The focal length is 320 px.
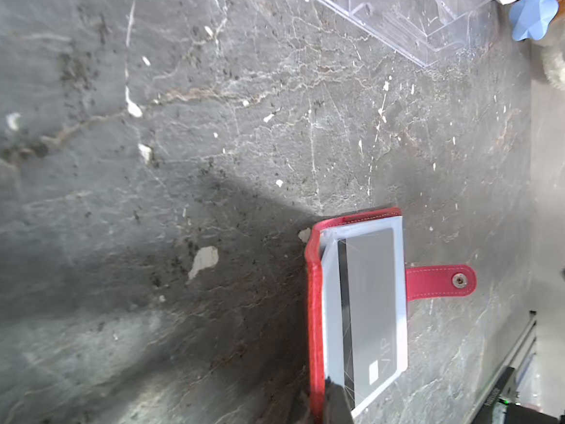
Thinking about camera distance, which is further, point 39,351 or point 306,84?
point 306,84

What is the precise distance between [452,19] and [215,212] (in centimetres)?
28.5

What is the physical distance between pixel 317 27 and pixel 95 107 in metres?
0.110

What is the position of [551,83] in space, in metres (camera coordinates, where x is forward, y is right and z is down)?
(0.519, 0.470, -0.208)

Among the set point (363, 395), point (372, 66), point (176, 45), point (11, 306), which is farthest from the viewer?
point (372, 66)

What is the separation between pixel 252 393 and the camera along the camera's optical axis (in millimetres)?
132

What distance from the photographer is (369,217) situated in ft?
0.624

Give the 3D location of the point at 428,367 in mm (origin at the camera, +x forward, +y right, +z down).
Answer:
(248, 121, 119)

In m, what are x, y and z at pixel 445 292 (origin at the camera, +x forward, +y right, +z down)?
(0.211, 0.114, 0.052)

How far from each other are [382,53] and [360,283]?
0.135 meters

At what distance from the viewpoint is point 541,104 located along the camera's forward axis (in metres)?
0.549

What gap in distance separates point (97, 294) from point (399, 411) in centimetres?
20.8

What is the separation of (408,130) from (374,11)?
74mm

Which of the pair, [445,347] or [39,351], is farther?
[445,347]

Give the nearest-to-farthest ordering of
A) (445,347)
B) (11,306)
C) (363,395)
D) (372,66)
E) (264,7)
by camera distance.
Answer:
(11,306), (264,7), (363,395), (372,66), (445,347)

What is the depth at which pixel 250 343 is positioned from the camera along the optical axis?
132 millimetres

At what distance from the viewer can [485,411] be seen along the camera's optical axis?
12.94 inches

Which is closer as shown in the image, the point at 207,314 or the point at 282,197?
the point at 207,314

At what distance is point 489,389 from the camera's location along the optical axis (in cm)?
36.2

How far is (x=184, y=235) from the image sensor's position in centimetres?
11.6

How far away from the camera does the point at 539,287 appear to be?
562 millimetres

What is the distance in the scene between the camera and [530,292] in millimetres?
537

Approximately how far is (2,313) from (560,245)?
73.3 centimetres
